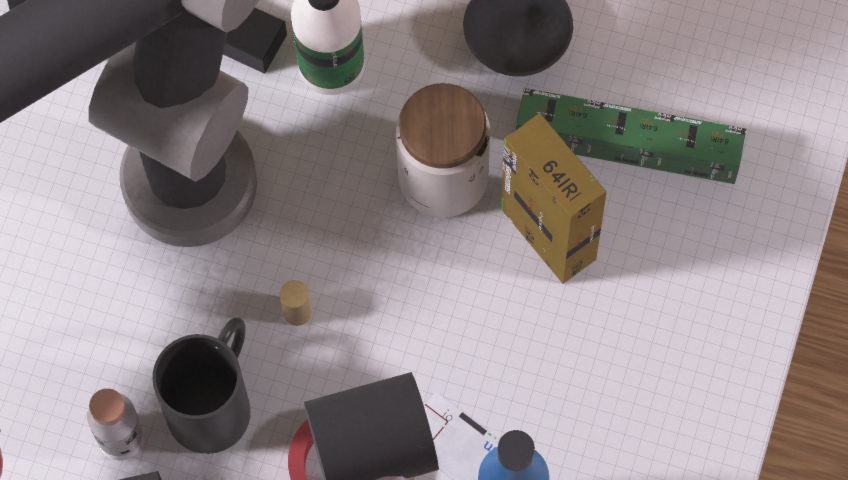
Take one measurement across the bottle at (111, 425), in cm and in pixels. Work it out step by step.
Physical size ≈ 4.2 cm
Endpoints: (93, 434), (136, 413)
Size in the image = √((136 - 93)² + (434 - 413)²) = 48 px
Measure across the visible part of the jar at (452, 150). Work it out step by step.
Physical size ≈ 8.1 cm
Endpoints: (397, 150), (488, 150)
Size in the image = 488 - 397 = 91 px
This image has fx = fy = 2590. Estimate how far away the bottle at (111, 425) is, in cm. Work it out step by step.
Distance from the camera = focal length · physical size / size in the image = 2590 · 4.2 / 48 = 226.6 cm
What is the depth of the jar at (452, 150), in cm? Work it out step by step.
Distance from the camera = focal length · physical size / size in the image = 2590 · 8.1 / 91 = 230.5 cm
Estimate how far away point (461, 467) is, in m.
2.320
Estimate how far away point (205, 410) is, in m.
2.338
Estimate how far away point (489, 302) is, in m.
2.374
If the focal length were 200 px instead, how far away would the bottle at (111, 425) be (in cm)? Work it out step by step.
Distance from the camera = focal length · physical size / size in the image = 200 · 4.2 / 48 = 17.5 cm
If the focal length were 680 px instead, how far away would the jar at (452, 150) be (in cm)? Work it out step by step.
Distance from the camera = focal length · physical size / size in the image = 680 · 8.1 / 91 = 60.5 cm
